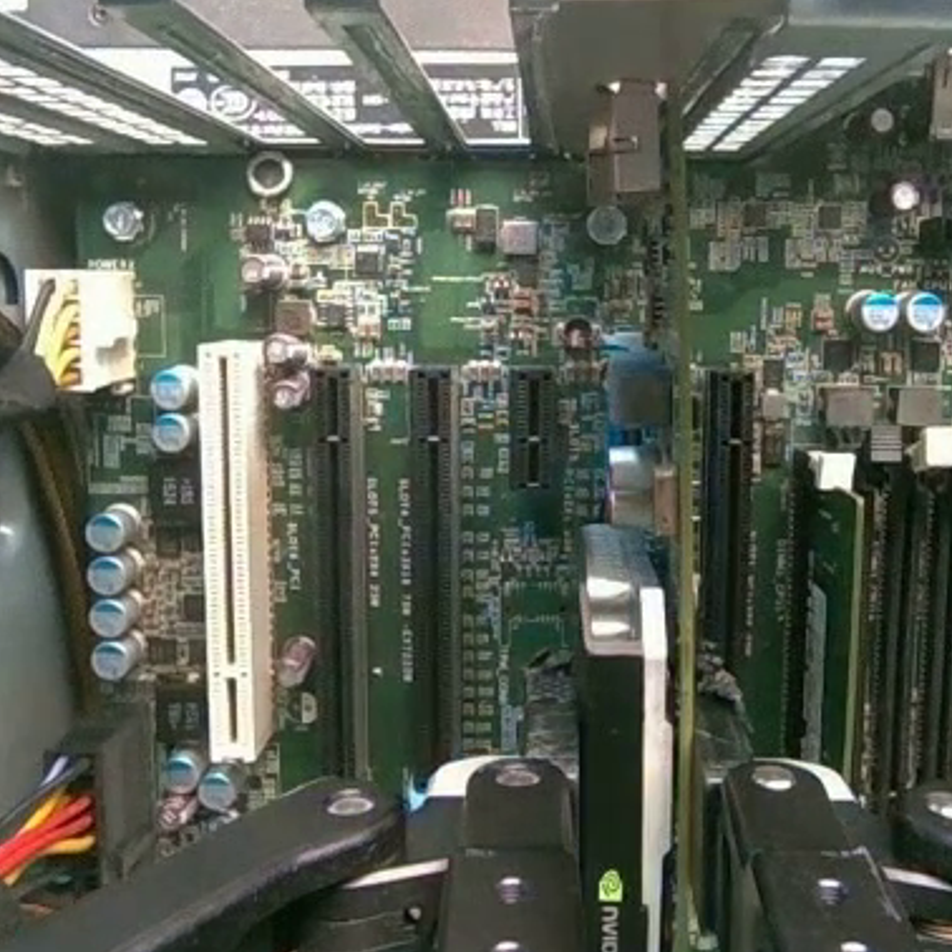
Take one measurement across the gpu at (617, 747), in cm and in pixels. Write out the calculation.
Physical size ≈ 1.2 cm
Edges: (579, 749), (672, 746)
Size in pixels = √((672 − 579)² + (749 − 746)²) = 93 px
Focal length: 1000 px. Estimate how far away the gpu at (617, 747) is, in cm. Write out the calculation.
Depth = focal length × physical size / size in pixels = 1000 × 1.2 / 93 = 12.9 cm
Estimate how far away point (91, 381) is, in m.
0.19
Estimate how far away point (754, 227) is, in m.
0.21
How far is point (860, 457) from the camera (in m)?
0.20
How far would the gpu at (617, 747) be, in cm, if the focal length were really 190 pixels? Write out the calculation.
Depth = focal length × physical size / size in pixels = 190 × 1.2 / 93 = 2.5 cm
